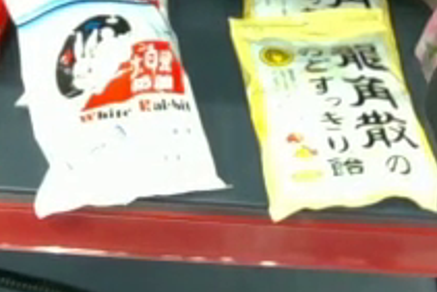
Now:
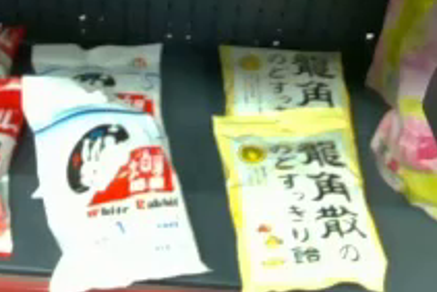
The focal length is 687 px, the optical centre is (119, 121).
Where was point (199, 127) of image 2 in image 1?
[213, 32]
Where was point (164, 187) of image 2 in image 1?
[173, 88]
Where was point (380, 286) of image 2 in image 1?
[435, 203]
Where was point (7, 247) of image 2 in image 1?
out of view
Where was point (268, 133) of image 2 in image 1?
[294, 36]
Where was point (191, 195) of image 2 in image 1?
[205, 105]
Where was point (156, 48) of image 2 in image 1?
out of view
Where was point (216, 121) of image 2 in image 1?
[233, 23]
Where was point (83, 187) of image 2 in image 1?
[76, 90]
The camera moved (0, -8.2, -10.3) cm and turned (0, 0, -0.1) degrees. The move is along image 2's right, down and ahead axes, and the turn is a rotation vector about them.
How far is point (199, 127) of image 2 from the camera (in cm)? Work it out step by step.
Match in image 1: (213, 32)
Lens distortion: small
With the camera's turn undone = (213, 32) rotated by (0, 0, 0.1) degrees = (213, 32)
Shift in y = 32 − 127 = -95 px
Pixels from centre = 32 − 121 = -89 px
Depth = (focal length × move down − pixels from centre × move ahead) / shift = (687 × (-8.2) − (-89) × (-10.3)) / (-95) = (-5633.4 − 916.7) / (-95) = -6550.1 / (-95) = 68.9 cm
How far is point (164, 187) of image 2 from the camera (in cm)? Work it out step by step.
Match in image 1: (173, 88)
Lens distortion: small
With the camera's turn undone = (173, 88) rotated by (0, 0, 0.1) degrees = (173, 88)
Shift in y = 88 − 187 = -99 px
Pixels from centre = 88 − 121 = -33 px
Depth = (focal length × move down − pixels from centre × move ahead) / shift = (687 × (-8.2) − (-33) × (-10.3)) / (-99) = (-5633.4 − 339.9) / (-99) = -5973.3 / (-99) = 60.3 cm
